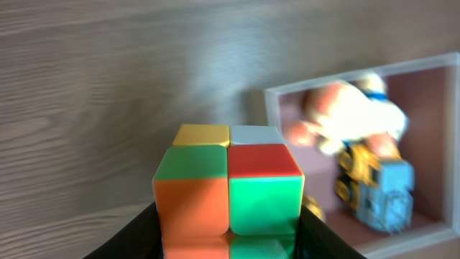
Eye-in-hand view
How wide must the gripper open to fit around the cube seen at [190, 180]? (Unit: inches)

roughly 0.9 inches

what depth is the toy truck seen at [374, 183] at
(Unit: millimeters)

Looks like 262 millimeters.

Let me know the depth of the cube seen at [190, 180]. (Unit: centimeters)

The cube seen at [190, 180] sits about 7.3 centimeters away.

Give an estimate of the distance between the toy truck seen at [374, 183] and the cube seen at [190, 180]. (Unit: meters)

Roughly 0.263 meters.

